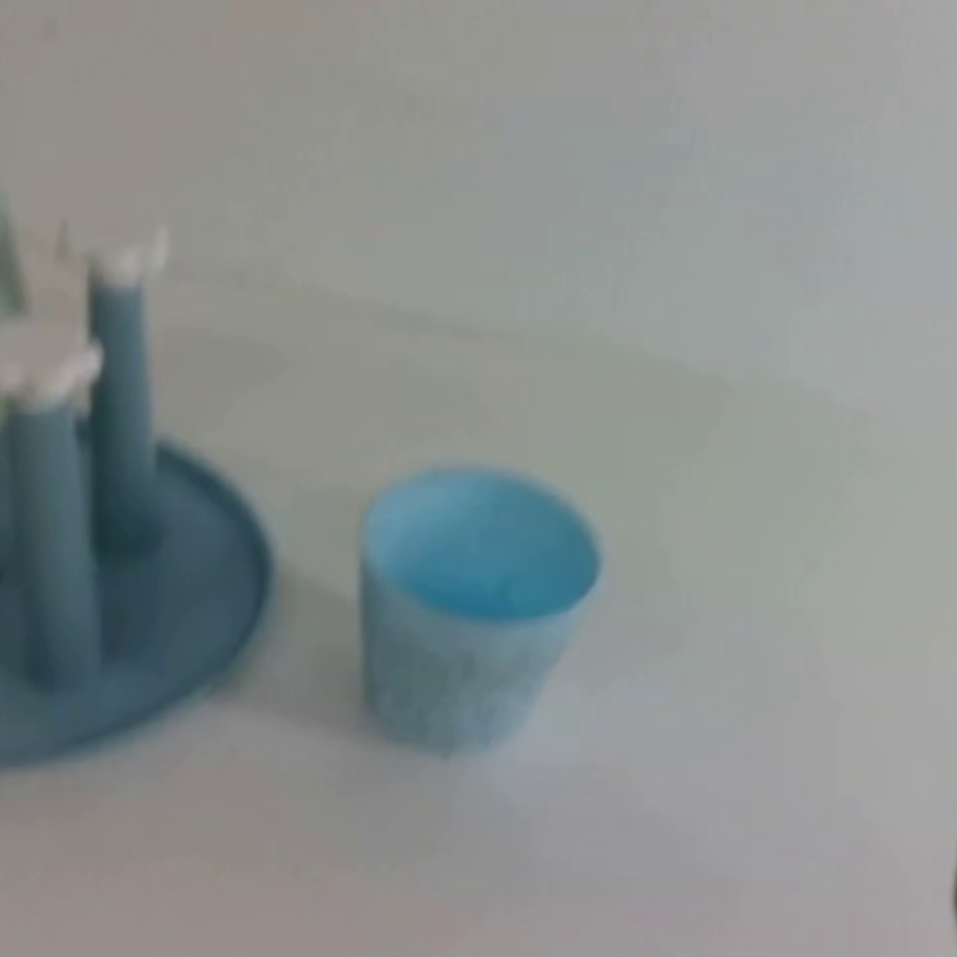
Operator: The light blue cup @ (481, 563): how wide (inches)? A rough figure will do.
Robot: 3 in
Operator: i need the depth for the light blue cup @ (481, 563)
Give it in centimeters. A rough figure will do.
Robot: 43 cm
